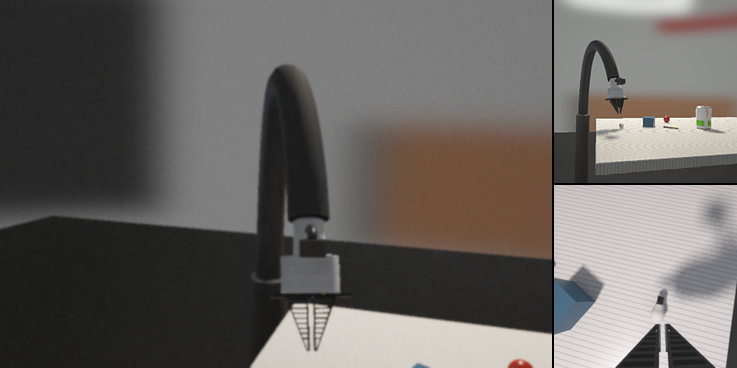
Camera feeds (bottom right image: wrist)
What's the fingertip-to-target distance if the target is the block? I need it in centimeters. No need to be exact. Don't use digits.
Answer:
fourteen centimetres
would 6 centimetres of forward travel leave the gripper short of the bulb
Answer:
no
